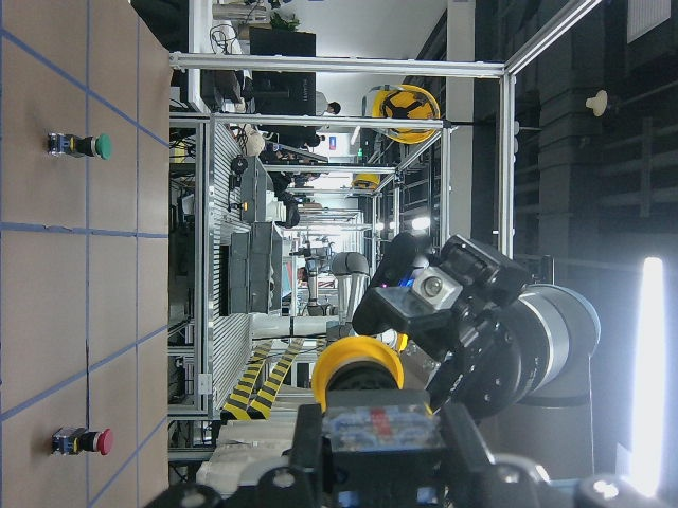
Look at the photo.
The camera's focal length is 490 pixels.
1. Estimate the distance between the camera and the spot at (226,130).
Options: 2127mm | 307mm | 1116mm | 585mm
2127mm
2. Tell me the distance from the viewpoint to the spot at (55,377).
Options: 169mm | 739mm | 353mm
739mm
3. distance camera the spot at (505,130)
Options: 652mm | 1382mm
1382mm
4. The spot at (435,458) closer than 70mm to the lens?
Options: No | Yes
No
5. distance the spot at (505,130) and the spot at (226,130)
Options: 2960mm | 1231mm | 1909mm
1231mm
6. From where this photo was taken, how far away is the spot at (65,347)?
Options: 767mm | 446mm
767mm
7. What's the camera depth reading for the spot at (27,199)?
Options: 658mm | 320mm | 155mm | 1354mm
658mm
8. If I drew a straight line from the spot at (27,199) to the spot at (19,91), how long would it be?
Options: 77mm | 140mm | 464mm | 255mm
140mm
